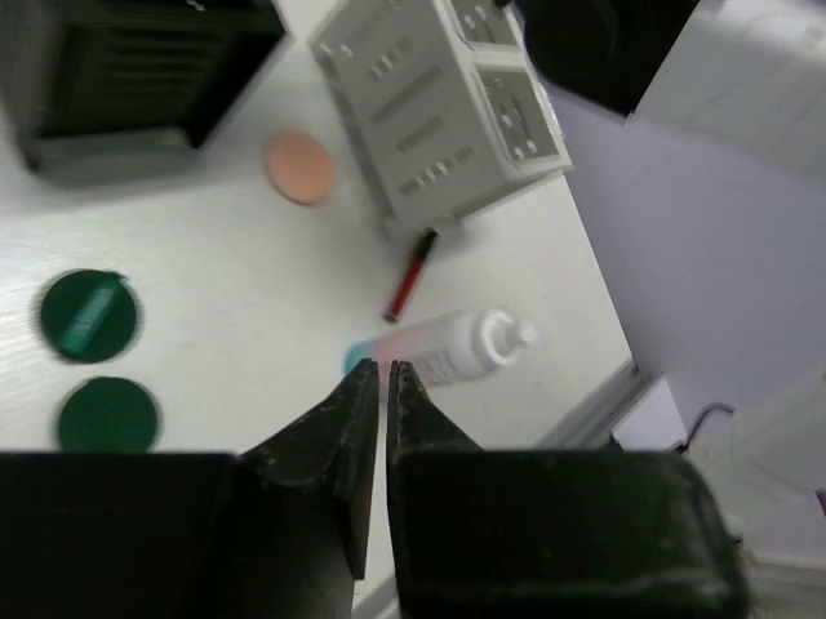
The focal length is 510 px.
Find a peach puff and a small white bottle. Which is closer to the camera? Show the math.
Peach puff: pixel (301, 165), depth ≈ 39.5 cm
Small white bottle: pixel (454, 350), depth ≈ 30.0 cm
Compare the depths: 30.0 < 39.5
Closer to the camera: small white bottle
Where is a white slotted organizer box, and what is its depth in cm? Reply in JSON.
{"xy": [439, 97], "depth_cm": 36.8}
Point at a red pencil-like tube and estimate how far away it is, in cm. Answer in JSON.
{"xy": [409, 275], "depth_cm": 44.1}
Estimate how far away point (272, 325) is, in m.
0.36
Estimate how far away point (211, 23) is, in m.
0.23
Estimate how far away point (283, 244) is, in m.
0.38
